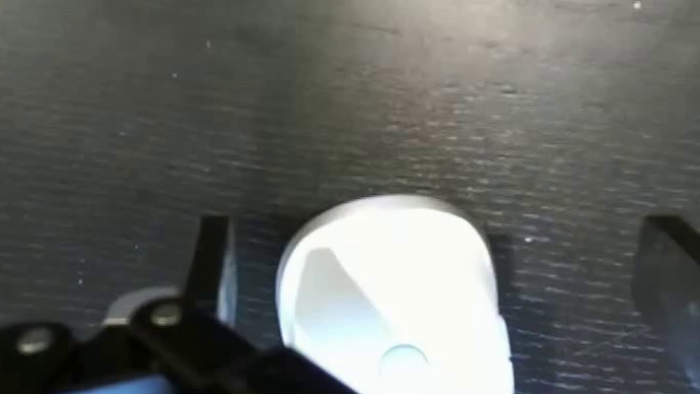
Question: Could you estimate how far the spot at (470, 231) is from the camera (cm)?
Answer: 22.0 cm.

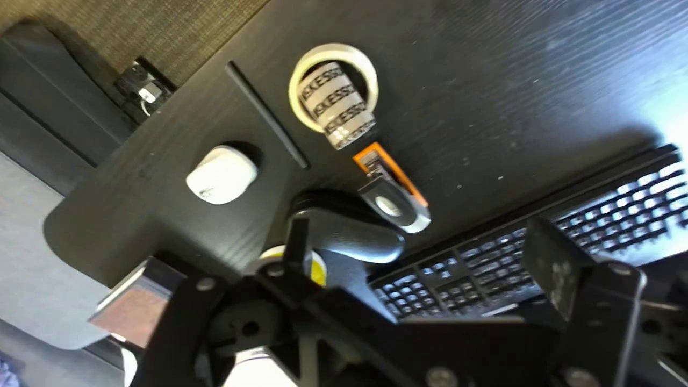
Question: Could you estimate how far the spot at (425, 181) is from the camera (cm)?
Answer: 52.2 cm.

